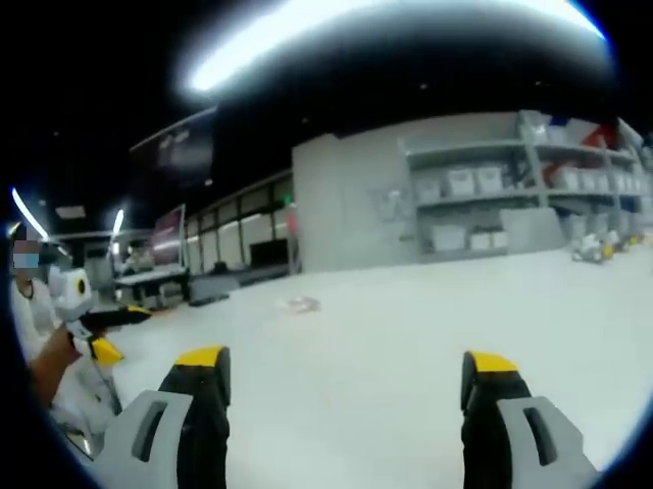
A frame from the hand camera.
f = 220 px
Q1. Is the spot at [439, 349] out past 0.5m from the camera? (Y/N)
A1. N

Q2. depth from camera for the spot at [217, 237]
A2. It's roughly 4.42m from the lens.

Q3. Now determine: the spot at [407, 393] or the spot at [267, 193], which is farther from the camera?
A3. That would be the spot at [267, 193].

